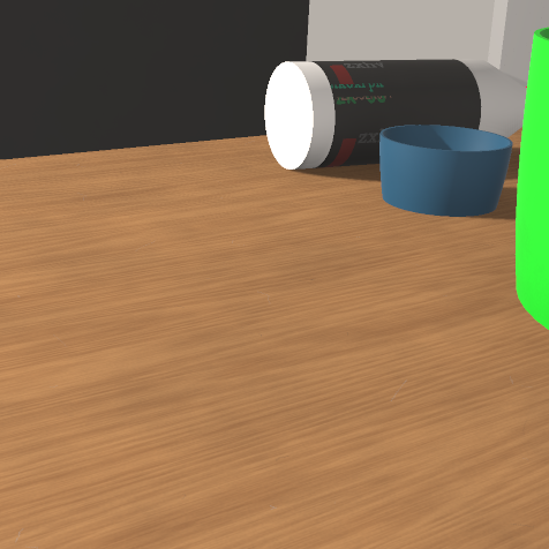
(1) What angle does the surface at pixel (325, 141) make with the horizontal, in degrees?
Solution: Roughly 73 degrees.
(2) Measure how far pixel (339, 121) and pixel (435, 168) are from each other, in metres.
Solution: Roughly 0.091 m.
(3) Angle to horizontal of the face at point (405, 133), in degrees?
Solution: Roughly 87 degrees.
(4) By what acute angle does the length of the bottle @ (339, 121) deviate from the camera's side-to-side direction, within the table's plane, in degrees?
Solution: Roughly 26 degrees.
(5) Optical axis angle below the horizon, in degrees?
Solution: Roughly 19 degrees.
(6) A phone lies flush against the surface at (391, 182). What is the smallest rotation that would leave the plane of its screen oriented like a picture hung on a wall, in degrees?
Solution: Roughly 8 degrees.
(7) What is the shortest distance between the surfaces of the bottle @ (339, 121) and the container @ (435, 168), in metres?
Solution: Roughly 0.027 m.
